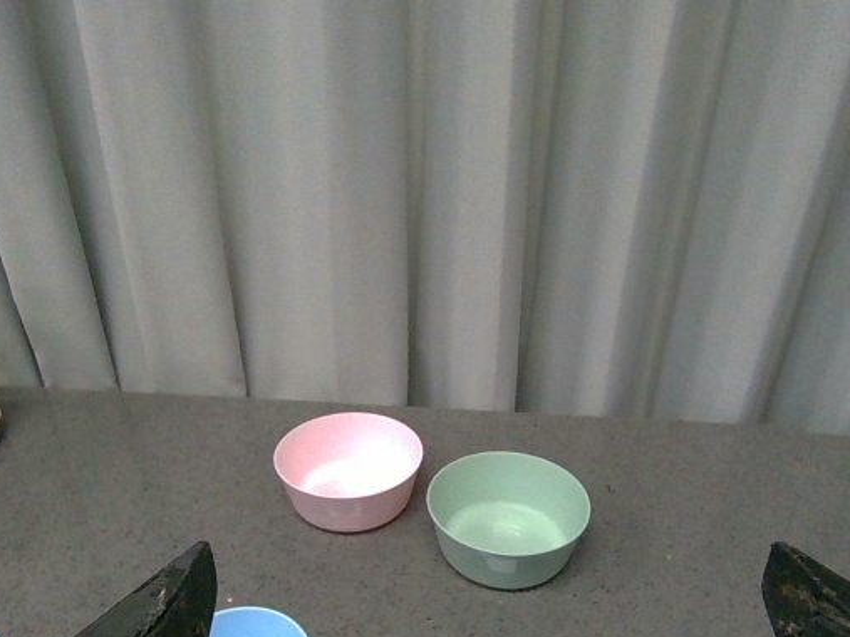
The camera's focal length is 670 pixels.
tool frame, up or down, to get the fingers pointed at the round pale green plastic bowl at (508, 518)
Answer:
Down
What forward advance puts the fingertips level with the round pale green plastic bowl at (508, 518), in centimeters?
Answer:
~34 centimeters
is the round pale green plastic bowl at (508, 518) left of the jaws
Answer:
No
